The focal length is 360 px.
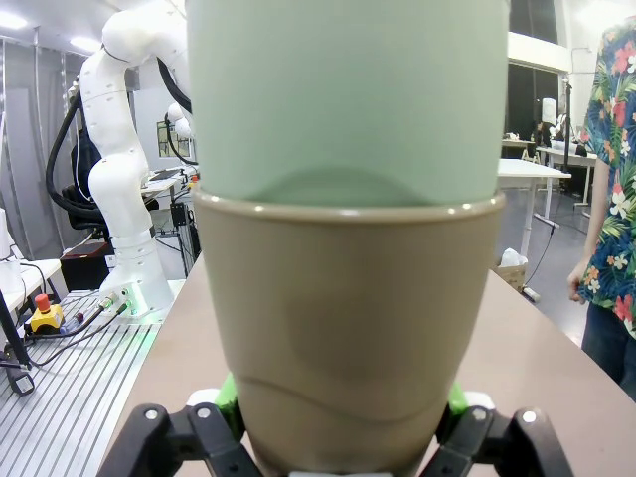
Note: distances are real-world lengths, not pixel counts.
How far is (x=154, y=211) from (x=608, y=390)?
2.763 m

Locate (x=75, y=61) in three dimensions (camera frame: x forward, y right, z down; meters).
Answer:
(3.387, -3.187, -2.468)

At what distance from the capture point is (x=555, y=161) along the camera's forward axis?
144.41 inches

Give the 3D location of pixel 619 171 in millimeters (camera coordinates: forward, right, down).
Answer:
(502, 587, -153)

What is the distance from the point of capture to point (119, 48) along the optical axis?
582 millimetres

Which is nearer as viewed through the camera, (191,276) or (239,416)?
(239,416)

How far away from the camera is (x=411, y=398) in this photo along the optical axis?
0.076m

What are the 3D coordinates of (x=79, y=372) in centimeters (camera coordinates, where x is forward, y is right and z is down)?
(59.7, -50.5, 25.8)

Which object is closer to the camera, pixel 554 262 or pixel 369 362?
pixel 369 362

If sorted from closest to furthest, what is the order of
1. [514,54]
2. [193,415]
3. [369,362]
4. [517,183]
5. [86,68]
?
1. [369,362]
2. [193,415]
3. [86,68]
4. [517,183]
5. [514,54]

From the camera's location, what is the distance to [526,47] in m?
4.972

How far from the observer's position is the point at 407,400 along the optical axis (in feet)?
0.251

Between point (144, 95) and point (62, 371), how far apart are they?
5.815 metres

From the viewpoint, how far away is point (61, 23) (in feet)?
8.275

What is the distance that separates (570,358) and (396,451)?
442 mm

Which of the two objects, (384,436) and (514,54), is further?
(514,54)

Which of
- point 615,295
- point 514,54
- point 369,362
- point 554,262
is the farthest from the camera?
point 514,54

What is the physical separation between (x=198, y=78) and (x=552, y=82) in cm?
759.4

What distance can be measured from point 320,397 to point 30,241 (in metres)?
4.020

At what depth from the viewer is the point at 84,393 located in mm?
541

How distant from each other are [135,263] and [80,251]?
1799 mm

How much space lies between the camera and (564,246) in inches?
113.88

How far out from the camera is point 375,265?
6.0cm
